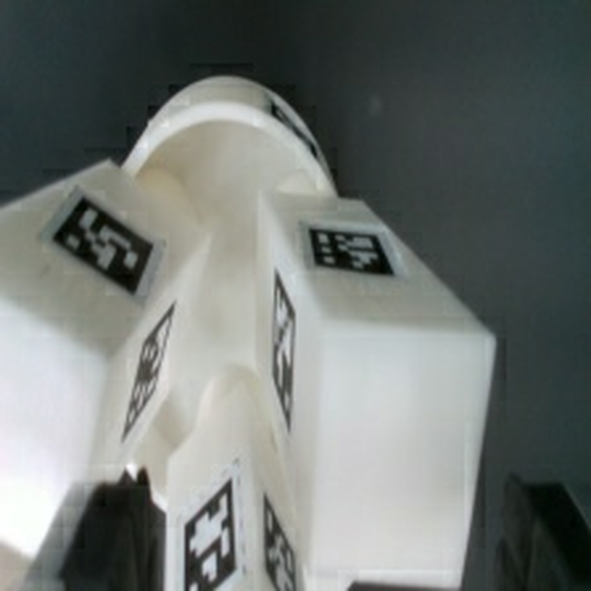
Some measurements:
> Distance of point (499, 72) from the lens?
Approx. 17.4 cm.
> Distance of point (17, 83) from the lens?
Approx. 15.8 cm.
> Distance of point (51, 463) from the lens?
Approx. 8.7 cm.
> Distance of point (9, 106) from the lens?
Approx. 16.0 cm.
